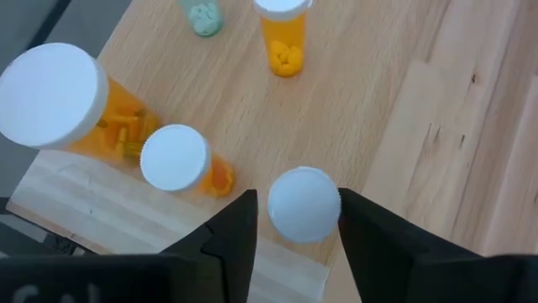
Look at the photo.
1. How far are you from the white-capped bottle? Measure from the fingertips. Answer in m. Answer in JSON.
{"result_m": 0.022}
